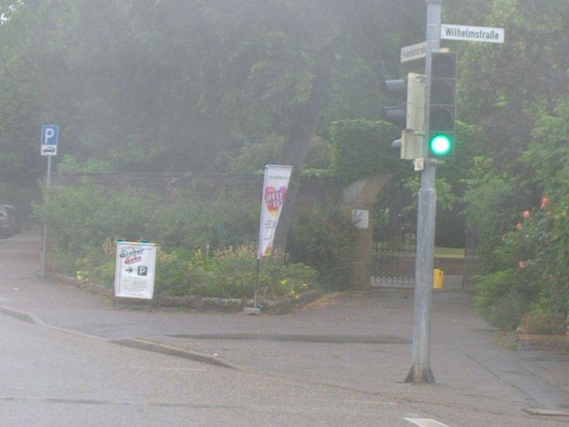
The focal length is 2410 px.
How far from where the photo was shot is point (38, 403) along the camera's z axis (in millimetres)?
19677

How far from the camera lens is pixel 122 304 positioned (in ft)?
126

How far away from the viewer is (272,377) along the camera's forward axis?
82.4 ft

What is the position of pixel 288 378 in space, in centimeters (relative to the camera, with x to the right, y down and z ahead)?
(4, 170, 2516)

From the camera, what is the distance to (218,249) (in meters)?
43.0

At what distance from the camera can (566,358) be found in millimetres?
29532

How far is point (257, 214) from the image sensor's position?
46.2 metres

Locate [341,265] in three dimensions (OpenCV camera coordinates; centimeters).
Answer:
(110, 101, 4686)

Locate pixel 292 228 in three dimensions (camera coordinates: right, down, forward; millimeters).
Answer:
(129, 245, 39496)

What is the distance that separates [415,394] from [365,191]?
25533 millimetres

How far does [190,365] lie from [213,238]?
19.7 meters

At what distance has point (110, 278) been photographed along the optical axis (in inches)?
1721

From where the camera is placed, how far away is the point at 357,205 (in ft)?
159

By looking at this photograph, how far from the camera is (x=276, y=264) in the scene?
40.6 metres
